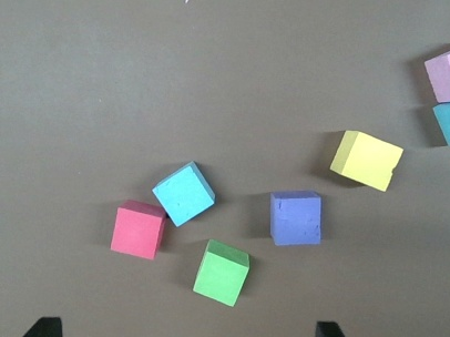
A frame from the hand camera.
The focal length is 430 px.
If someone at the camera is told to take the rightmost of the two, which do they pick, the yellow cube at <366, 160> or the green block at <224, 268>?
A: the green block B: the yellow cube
B

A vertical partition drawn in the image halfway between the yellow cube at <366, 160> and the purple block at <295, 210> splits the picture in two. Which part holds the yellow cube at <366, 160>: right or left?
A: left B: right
B

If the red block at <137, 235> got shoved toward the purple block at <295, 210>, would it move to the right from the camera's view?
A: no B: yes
B

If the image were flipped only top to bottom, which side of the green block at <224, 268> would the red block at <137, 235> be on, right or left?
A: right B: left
B

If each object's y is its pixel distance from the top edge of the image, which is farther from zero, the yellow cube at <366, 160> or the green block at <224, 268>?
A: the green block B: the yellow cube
A

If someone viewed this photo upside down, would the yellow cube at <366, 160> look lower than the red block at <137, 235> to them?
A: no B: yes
B

